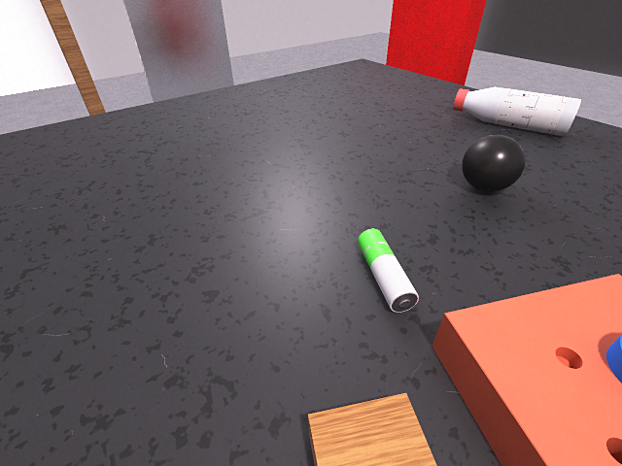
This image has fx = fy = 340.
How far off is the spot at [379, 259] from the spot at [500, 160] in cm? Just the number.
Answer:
16.6
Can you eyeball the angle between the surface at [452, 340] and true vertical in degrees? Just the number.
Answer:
0
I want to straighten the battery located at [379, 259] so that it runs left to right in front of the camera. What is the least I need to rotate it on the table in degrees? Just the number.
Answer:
78
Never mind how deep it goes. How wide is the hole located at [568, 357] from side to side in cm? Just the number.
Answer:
1.2
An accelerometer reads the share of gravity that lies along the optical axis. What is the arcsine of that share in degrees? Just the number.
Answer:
40
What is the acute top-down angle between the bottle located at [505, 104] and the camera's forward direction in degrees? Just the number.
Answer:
56
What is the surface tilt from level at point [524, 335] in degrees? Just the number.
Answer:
0
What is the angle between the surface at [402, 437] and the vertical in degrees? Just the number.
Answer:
90
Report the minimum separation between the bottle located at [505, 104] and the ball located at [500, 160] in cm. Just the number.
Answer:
14.2
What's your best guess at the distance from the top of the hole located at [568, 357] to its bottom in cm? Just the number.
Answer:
0.8
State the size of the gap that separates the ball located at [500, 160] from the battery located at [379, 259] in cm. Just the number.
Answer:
12.8
